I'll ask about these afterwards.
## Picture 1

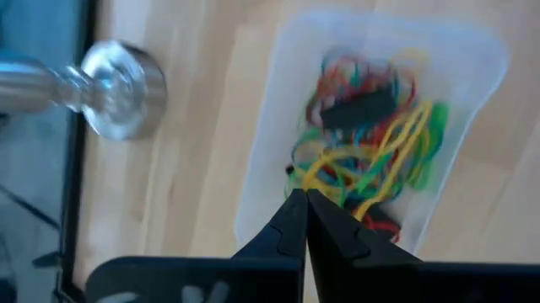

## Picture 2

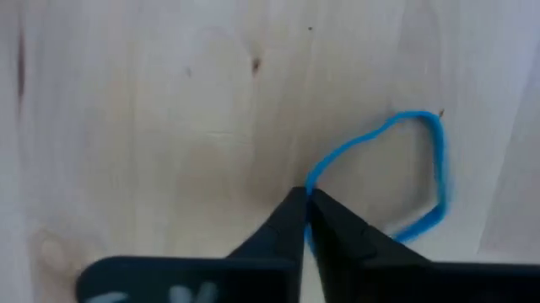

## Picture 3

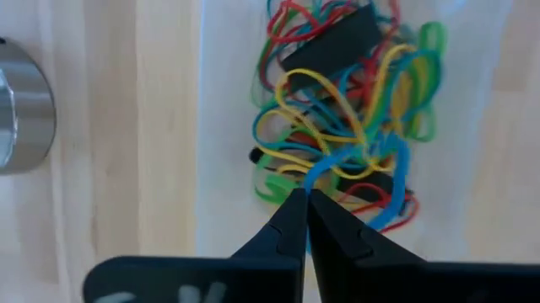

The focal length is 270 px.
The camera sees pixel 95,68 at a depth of nine inches.
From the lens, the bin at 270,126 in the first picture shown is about twelve inches away.
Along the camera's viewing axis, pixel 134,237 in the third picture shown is ten inches out.
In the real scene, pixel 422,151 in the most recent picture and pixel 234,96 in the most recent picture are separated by six inches, point to point.
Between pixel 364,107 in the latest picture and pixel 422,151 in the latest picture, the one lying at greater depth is pixel 422,151 in the latest picture.
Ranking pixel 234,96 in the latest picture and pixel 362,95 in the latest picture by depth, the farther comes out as pixel 234,96 in the latest picture.
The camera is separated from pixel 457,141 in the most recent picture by seven inches.
